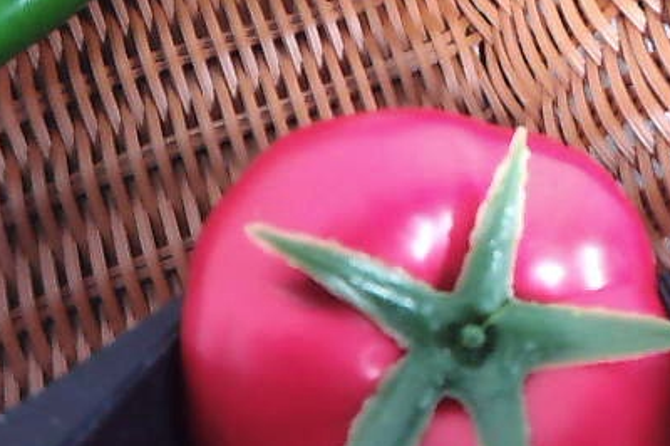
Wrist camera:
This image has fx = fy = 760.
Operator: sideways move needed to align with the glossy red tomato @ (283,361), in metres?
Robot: left by 0.019 metres
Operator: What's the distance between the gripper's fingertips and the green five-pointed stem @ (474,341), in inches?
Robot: 1.4 inches
